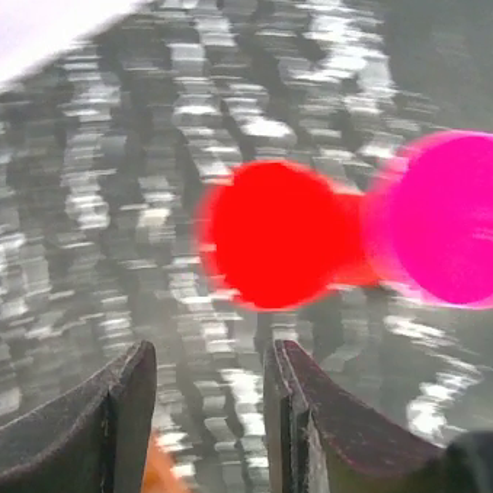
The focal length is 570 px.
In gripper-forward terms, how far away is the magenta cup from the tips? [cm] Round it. Around 11 centimetres
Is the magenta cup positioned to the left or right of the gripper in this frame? Right
